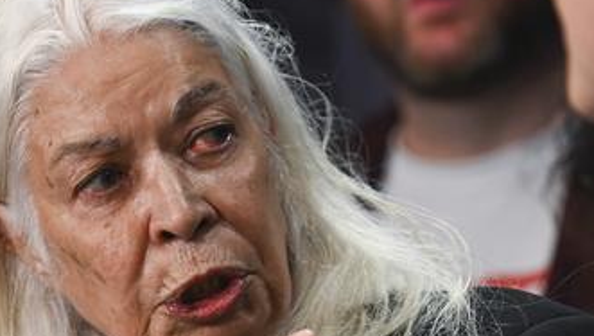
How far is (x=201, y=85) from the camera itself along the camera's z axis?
14.4 ft

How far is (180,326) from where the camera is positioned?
4.30 meters

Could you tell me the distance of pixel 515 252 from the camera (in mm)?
6129

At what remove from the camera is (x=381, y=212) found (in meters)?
4.80

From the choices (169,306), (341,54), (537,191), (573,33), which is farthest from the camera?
(341,54)

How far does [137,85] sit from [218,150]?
5.3 inches

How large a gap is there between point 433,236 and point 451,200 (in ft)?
5.63

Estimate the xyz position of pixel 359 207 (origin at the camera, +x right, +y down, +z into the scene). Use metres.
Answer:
(0.08, 0.05, 4.76)

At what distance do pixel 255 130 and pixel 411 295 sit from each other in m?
0.26

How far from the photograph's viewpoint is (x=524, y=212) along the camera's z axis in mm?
6218

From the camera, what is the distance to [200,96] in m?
4.38

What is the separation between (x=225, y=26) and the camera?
4492 millimetres

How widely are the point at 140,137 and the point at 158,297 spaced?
0.18 metres

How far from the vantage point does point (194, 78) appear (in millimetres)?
4386

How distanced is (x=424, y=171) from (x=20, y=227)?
2018mm

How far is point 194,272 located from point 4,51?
1.34 feet

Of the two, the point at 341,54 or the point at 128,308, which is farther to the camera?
the point at 341,54

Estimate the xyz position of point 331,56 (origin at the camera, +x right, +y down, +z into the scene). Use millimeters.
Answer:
(67, -220, 7838)

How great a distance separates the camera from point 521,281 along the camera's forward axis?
596cm

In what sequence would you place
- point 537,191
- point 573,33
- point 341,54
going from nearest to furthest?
point 573,33 → point 537,191 → point 341,54

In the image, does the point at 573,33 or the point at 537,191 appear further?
the point at 537,191

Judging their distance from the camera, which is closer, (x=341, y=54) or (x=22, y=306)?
(x=22, y=306)

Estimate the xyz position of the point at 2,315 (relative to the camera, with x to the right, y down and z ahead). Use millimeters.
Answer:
(-350, 175, 4716)
